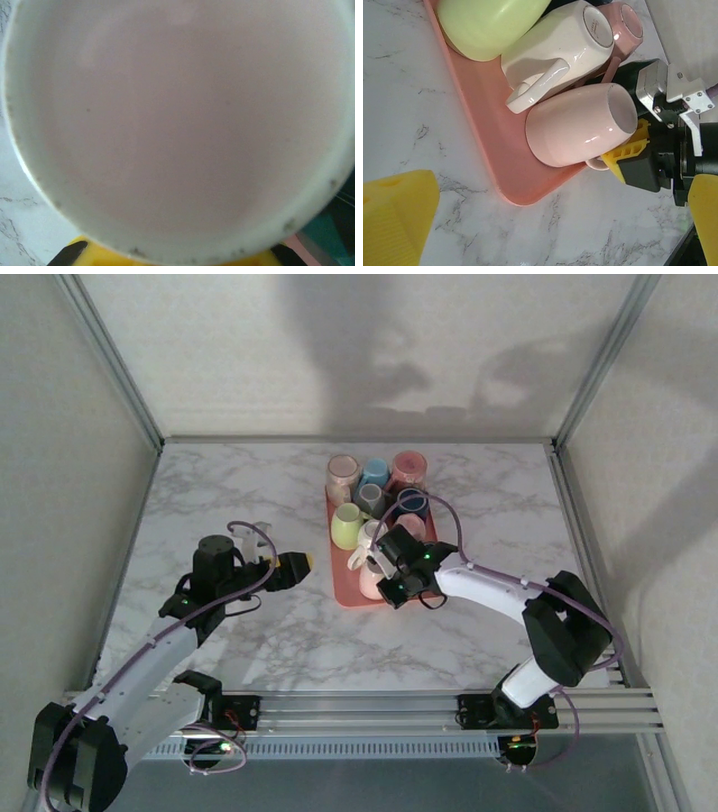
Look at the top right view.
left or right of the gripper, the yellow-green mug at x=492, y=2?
Left
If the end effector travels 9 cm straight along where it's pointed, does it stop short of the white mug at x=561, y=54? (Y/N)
Y
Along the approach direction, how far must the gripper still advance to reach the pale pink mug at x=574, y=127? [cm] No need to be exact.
Around 14 cm
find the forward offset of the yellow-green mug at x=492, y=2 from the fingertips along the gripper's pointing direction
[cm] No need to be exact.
Around 16 cm
